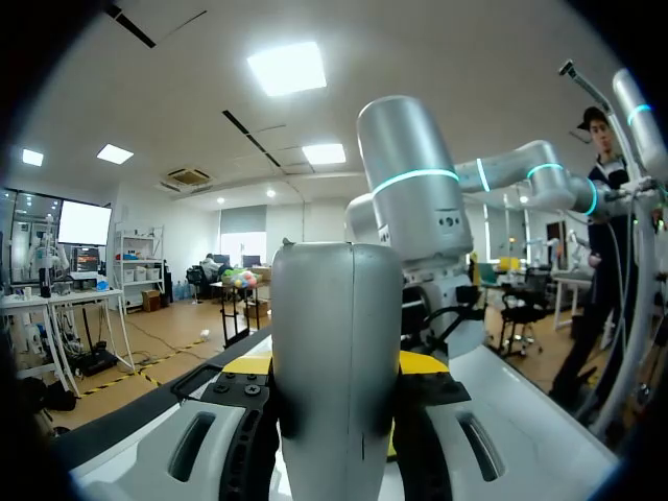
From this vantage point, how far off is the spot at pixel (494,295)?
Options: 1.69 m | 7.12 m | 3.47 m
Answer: 3.47 m
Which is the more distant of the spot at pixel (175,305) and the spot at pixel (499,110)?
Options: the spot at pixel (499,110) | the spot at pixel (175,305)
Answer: the spot at pixel (175,305)
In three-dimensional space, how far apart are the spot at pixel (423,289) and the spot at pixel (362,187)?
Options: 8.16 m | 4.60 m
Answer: 4.60 m
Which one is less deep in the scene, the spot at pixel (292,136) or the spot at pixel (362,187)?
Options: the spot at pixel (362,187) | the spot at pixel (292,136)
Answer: the spot at pixel (292,136)
